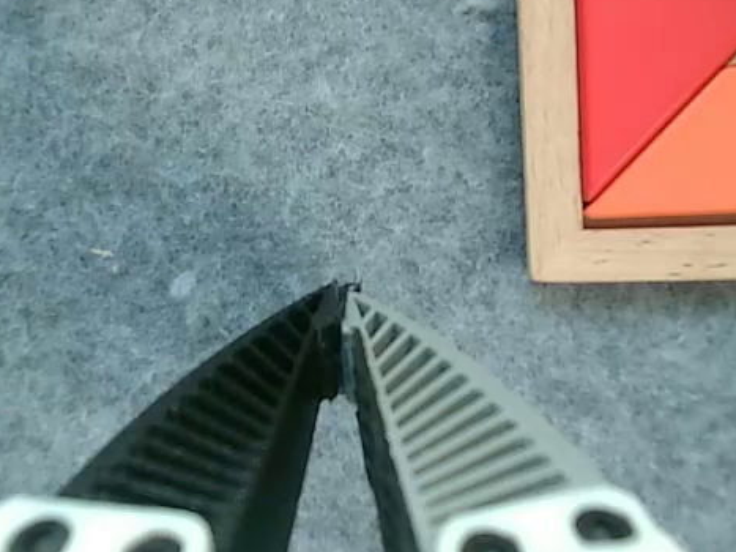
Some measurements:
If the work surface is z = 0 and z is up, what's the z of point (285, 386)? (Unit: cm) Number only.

4.4

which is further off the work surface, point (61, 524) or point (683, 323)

point (61, 524)

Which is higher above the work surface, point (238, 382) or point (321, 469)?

point (238, 382)

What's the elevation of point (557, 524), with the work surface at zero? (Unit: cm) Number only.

6.9

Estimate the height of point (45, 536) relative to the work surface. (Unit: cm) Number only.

7.9

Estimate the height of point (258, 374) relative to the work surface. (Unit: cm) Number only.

4.3

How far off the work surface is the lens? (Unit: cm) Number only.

14.3

